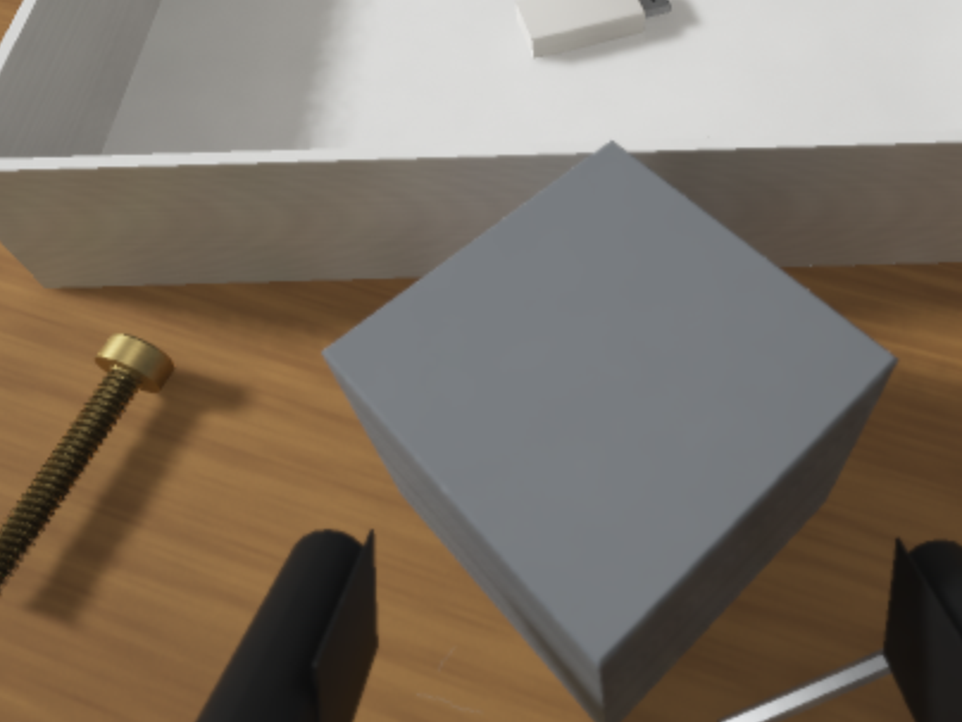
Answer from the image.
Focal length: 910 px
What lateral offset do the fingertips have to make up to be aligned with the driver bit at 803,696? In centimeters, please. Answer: right 3.1cm
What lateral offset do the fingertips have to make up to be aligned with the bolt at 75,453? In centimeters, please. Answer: left 11.4cm
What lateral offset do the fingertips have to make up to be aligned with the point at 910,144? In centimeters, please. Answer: right 5.9cm
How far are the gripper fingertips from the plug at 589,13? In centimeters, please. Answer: 16.8cm
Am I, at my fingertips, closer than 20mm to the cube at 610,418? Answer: no
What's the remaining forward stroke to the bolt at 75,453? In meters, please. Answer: 0.045m
